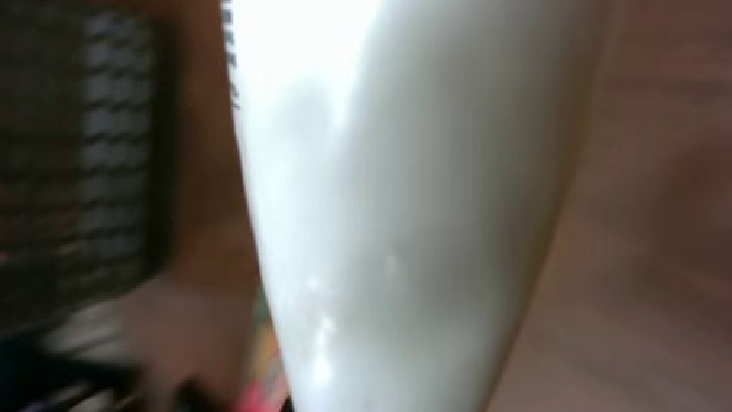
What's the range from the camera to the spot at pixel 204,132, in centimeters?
about 55.9cm
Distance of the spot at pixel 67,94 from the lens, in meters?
about 0.479m
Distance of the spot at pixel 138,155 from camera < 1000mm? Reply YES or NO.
YES
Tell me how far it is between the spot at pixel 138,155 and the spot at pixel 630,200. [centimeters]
about 51.3cm
